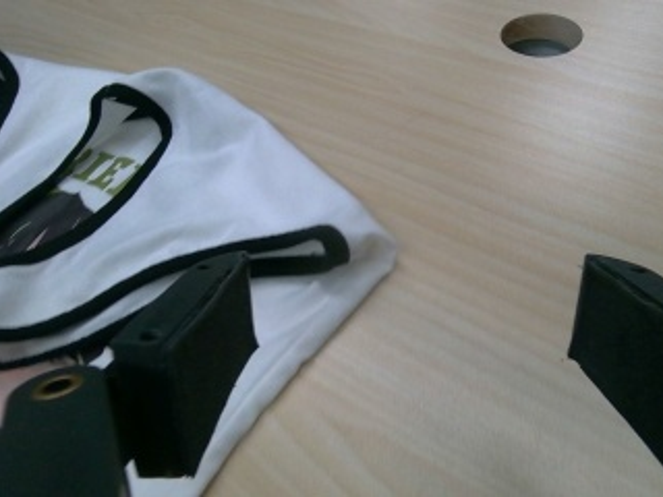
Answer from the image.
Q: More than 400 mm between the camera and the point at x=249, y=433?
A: no
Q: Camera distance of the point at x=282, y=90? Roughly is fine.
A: It's about 292 mm away.
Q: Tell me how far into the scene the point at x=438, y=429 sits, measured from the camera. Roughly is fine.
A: About 158 mm from the camera.
